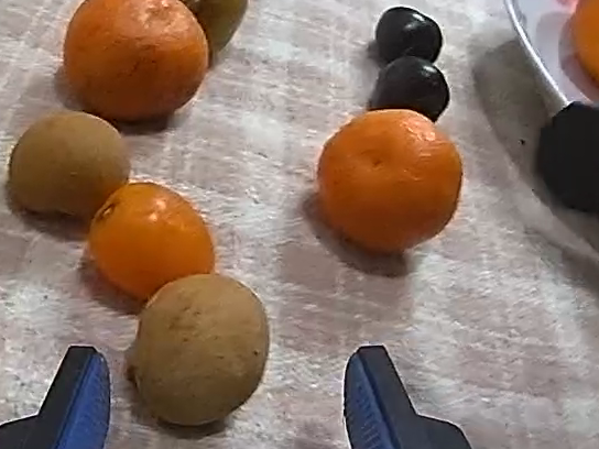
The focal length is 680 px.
| width of the round brown fruit at (x=66, y=166) in scene | 1 inch |
| the round brown fruit at (x=66, y=166) / the small orange fruit at (x=391, y=171) distance | 3 inches |
